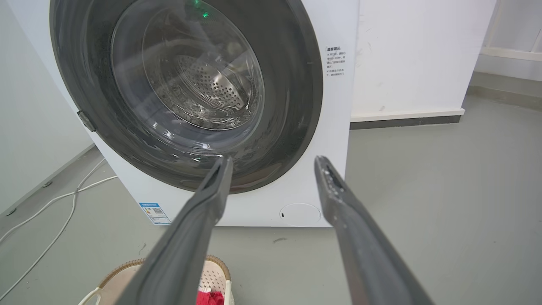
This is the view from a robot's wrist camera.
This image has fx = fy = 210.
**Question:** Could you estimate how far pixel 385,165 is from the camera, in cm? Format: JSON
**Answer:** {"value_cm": 83.1}

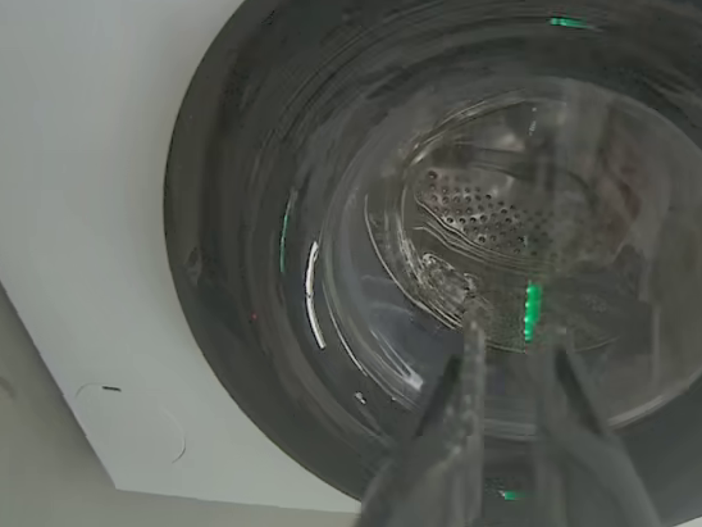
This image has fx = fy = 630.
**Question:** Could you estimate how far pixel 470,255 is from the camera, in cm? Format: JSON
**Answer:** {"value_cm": 50.4}

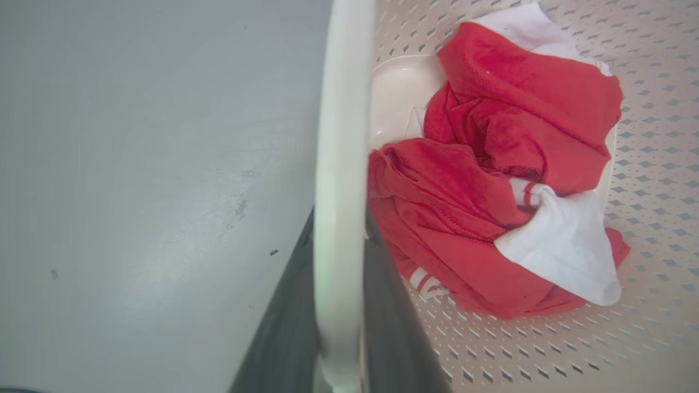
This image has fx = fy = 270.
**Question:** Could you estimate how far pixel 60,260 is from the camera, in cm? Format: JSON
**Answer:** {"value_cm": 32.8}

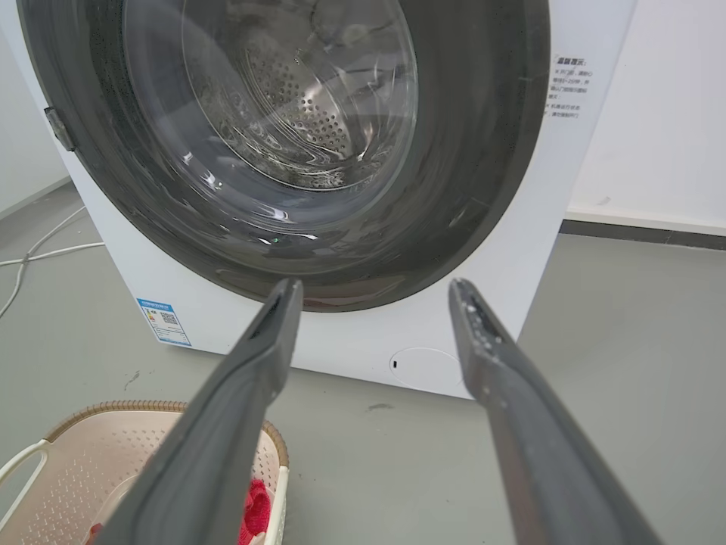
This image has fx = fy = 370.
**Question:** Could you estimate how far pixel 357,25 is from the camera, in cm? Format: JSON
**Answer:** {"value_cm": 33.3}

